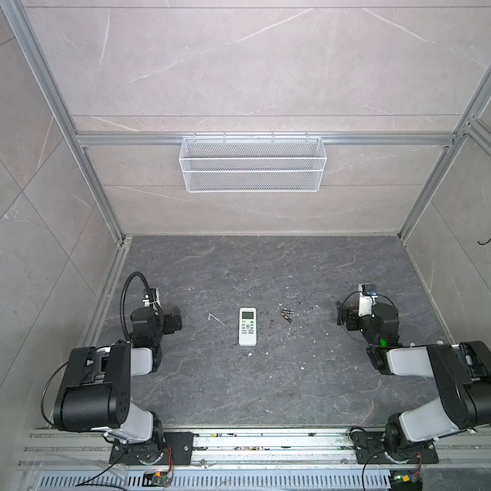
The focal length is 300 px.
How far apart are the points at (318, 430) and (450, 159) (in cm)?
93.2
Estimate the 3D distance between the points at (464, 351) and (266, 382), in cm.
50.5
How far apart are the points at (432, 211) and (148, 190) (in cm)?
104.9
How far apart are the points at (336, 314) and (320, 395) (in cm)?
27.2
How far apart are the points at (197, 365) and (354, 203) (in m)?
0.813
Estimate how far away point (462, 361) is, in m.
0.523
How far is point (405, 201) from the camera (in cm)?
114.3
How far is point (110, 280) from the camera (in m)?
1.123
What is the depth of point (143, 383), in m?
0.858
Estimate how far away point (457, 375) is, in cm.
47.2
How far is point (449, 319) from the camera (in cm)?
101.5
